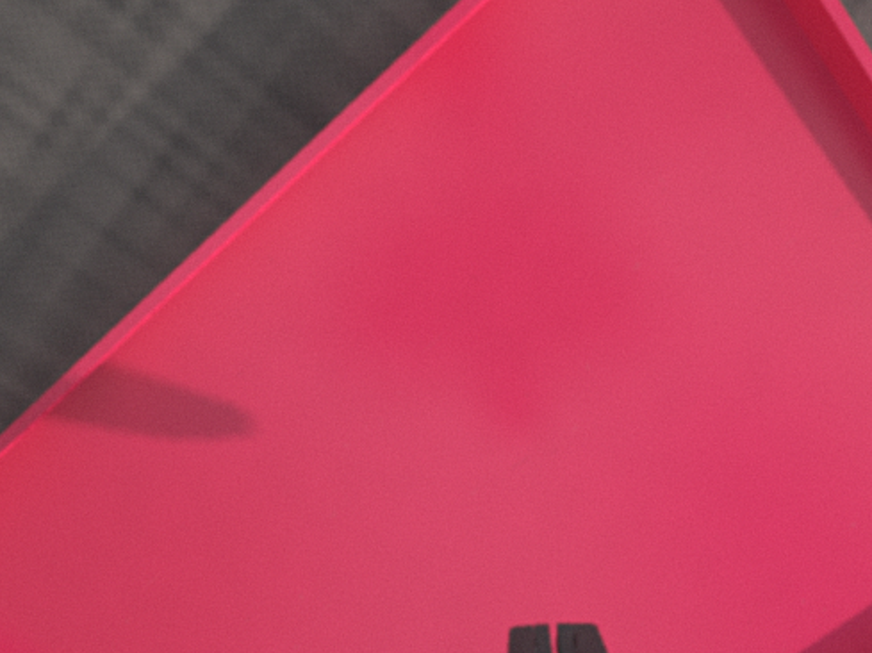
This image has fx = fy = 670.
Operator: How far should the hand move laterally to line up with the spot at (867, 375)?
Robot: Right 6.5 cm.
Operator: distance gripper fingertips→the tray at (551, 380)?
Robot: 4.3 cm.
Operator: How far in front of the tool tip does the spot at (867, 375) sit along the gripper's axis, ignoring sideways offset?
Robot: 3.4 cm.
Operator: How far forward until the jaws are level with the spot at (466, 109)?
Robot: 3.2 cm.
